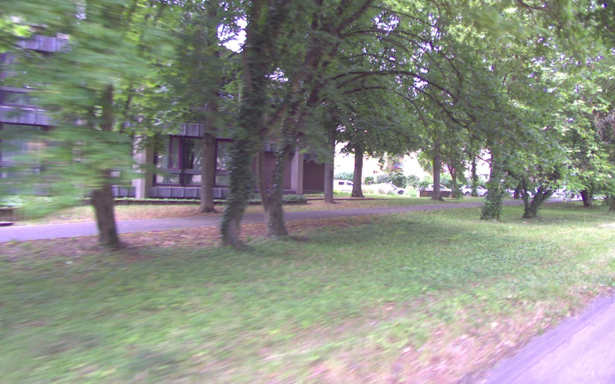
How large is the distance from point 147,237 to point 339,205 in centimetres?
1220

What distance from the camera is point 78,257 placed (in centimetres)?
773

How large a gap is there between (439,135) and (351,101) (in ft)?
16.9

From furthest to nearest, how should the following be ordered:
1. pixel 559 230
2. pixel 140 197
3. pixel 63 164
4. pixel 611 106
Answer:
pixel 140 197
pixel 611 106
pixel 559 230
pixel 63 164

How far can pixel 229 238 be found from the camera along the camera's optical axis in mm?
8708

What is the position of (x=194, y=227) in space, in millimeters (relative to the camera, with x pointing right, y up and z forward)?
(-3184, -971, 11268)

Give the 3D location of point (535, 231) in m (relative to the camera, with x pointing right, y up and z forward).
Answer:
(6.74, -1.12, 11.55)

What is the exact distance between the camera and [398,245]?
30.2 ft

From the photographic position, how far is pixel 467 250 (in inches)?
329

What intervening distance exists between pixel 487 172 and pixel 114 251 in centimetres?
992

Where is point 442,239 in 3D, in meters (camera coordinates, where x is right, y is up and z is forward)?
(3.46, -1.18, 10.09)

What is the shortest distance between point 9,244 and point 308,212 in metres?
10.1

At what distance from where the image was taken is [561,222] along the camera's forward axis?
14418mm

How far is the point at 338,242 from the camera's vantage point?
10.00 m

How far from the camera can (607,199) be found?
95.6 feet

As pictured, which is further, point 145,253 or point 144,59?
point 145,253

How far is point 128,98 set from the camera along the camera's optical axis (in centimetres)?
898

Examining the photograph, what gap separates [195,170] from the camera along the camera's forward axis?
2036 centimetres

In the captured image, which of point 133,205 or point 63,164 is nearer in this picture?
point 63,164

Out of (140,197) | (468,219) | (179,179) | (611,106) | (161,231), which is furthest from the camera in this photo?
(179,179)

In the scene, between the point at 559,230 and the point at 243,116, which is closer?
the point at 243,116

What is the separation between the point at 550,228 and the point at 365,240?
661cm

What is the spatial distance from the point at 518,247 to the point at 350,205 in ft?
42.4
